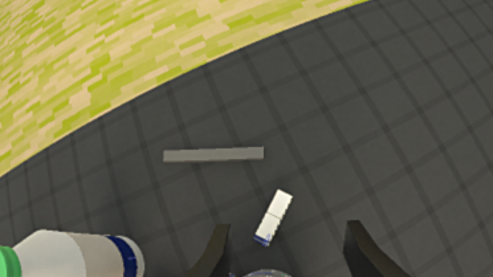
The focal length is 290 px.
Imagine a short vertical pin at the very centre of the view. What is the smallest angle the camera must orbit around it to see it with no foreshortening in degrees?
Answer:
70°
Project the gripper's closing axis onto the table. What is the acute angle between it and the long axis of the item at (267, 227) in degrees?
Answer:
62°
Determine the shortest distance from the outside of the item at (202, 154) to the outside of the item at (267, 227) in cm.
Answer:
4 centimetres
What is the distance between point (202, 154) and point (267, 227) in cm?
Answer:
10 centimetres
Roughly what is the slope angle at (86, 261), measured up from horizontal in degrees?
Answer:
90°
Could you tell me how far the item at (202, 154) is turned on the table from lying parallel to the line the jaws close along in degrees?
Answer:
1°
